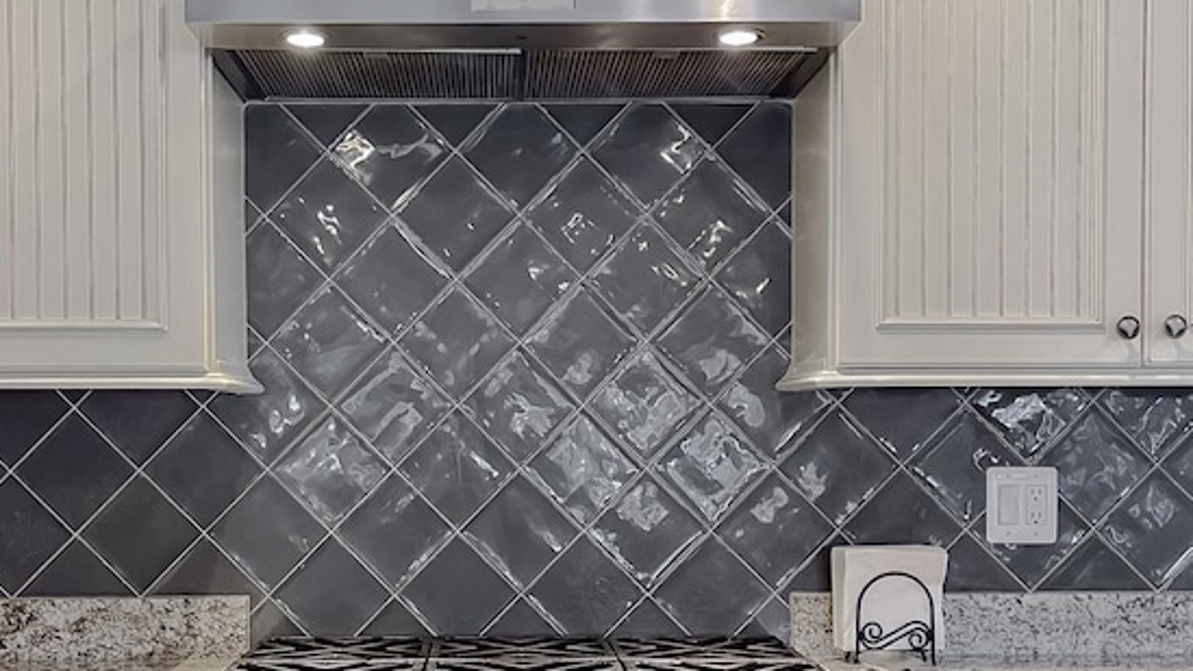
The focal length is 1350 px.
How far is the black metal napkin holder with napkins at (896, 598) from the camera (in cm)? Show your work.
Opposite edges: (888, 545), (888, 659)
True size ≈ 19.4 cm
Size in pixels = 659 − 545 = 114 px
Depth = focal length × true size ÷ size in pixels = 1350 × 19.4 ÷ 114 = 229.7 cm
